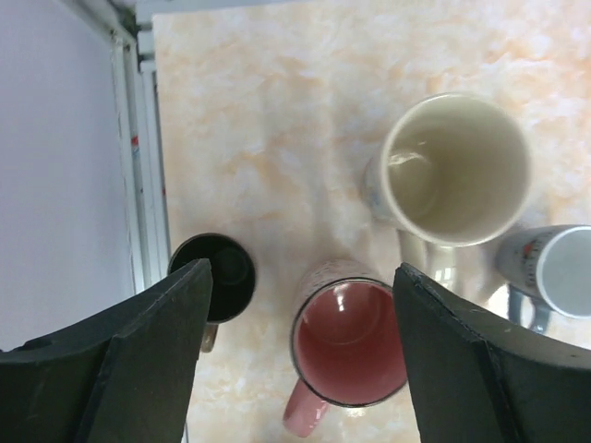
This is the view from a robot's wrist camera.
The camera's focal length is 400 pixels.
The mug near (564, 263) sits 25 centimetres from the gripper's fingertips.
